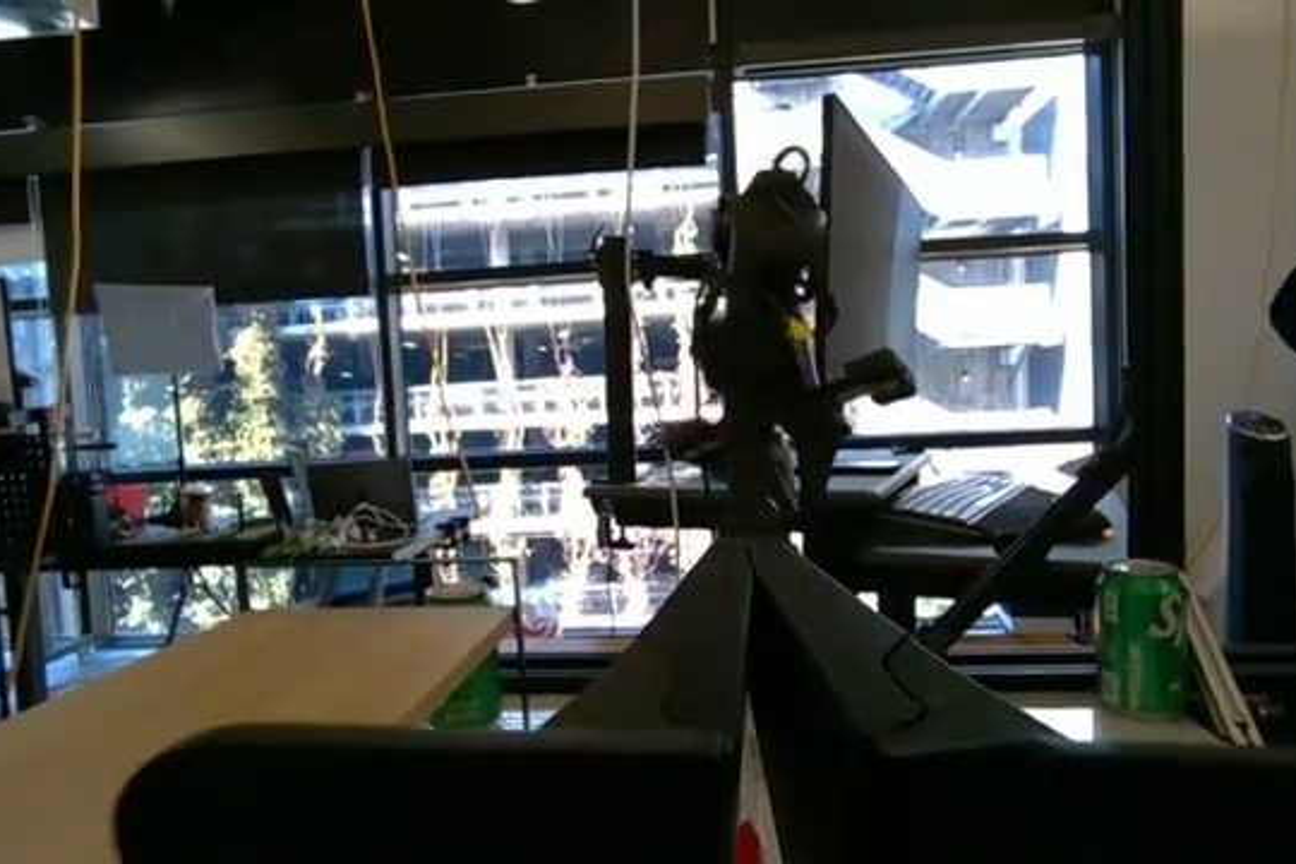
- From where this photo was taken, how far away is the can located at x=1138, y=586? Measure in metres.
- 0.60 metres
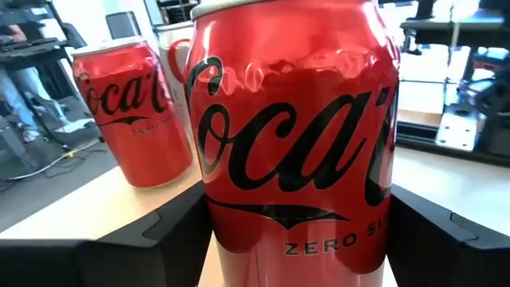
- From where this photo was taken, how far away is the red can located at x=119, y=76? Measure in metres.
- 0.18 metres
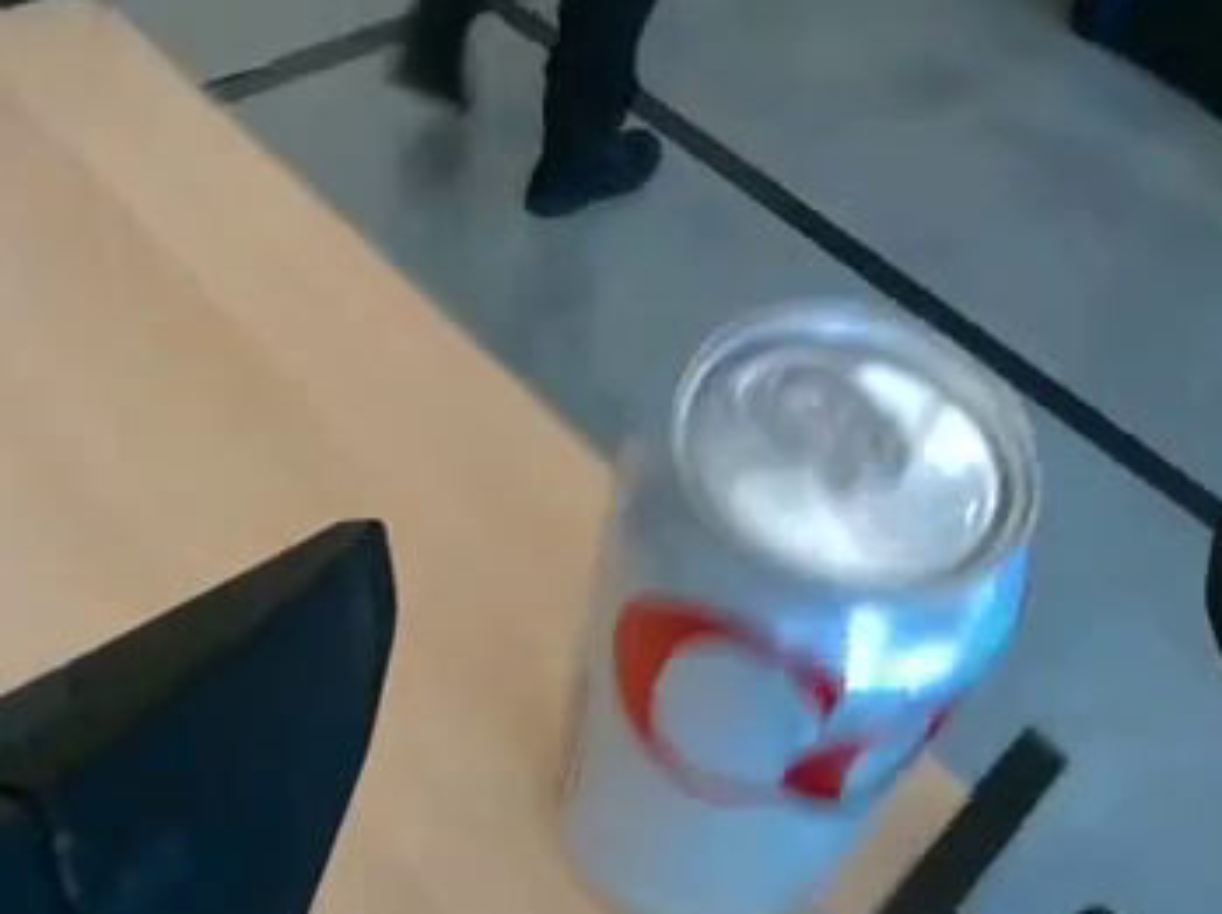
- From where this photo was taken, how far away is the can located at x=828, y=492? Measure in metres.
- 0.16 metres
